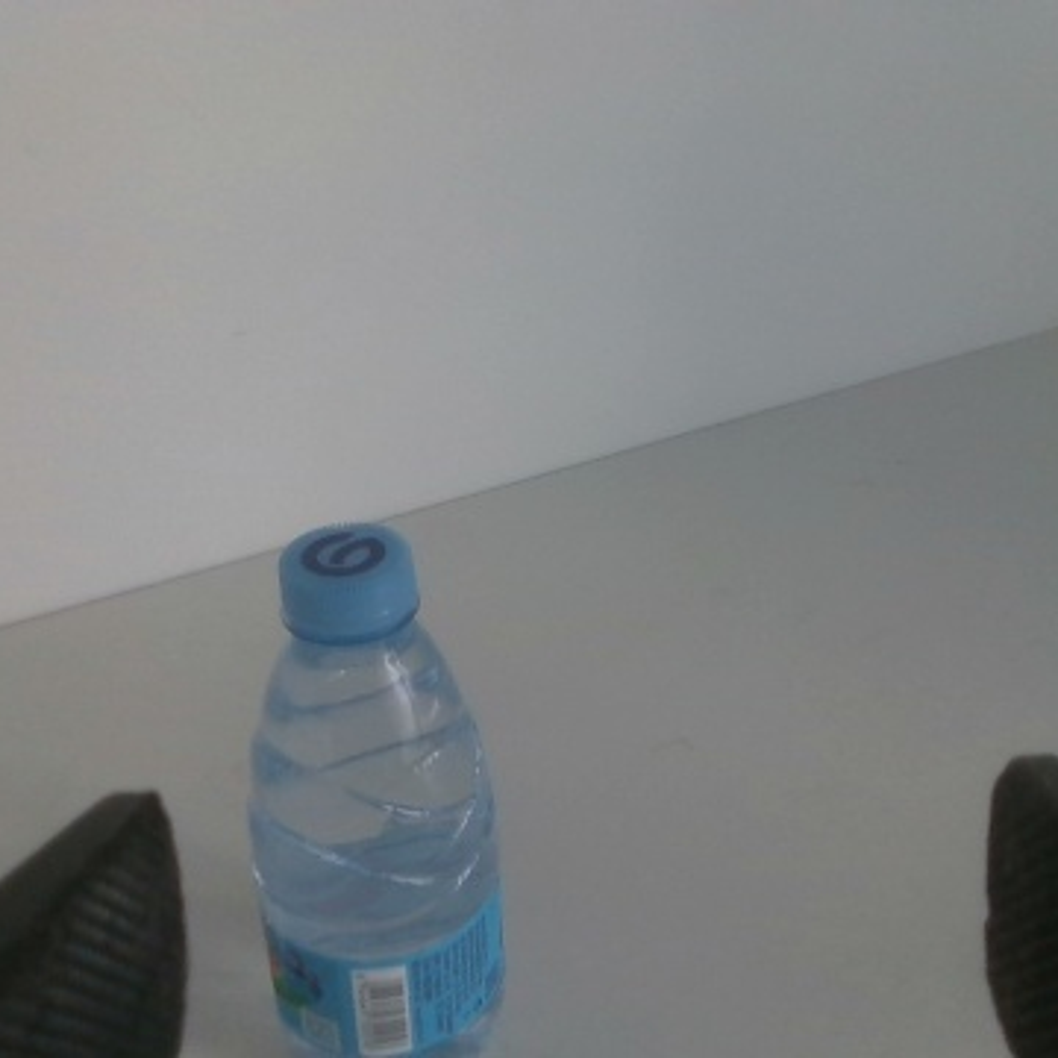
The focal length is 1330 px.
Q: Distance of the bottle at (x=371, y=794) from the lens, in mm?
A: 323 mm
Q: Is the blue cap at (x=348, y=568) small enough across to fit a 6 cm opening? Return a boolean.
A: true
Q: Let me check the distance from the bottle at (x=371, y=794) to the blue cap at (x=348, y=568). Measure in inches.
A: 2.2 in
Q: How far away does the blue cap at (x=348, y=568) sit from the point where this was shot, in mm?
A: 312 mm
